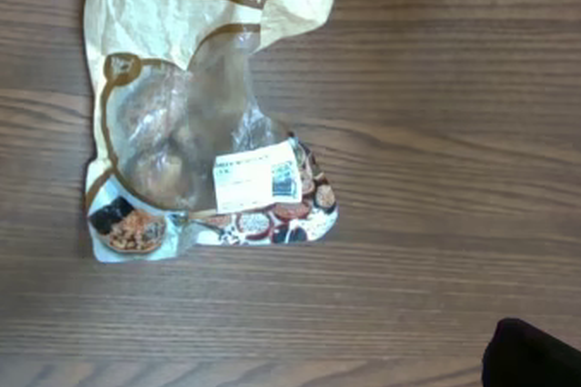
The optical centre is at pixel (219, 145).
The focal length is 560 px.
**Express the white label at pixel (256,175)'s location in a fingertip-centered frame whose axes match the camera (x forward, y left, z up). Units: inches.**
(8.3, -0.8, 0.7)

